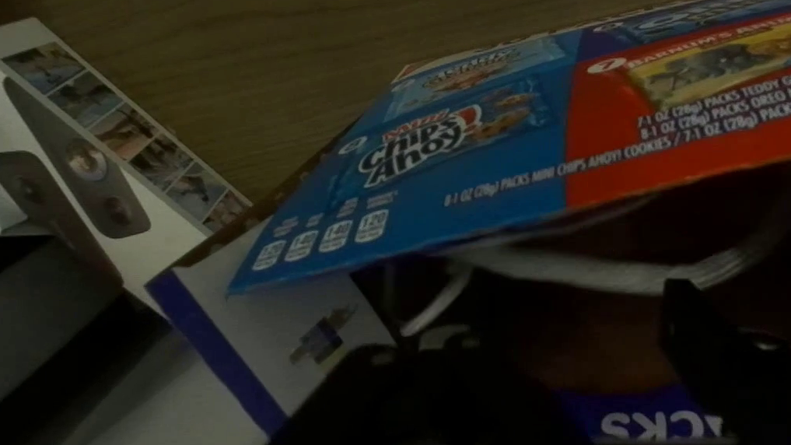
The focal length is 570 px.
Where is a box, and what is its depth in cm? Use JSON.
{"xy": [90, 177], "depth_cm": 42.0}
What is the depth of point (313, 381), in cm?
25.1
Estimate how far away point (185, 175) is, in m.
0.447
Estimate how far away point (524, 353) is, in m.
0.318
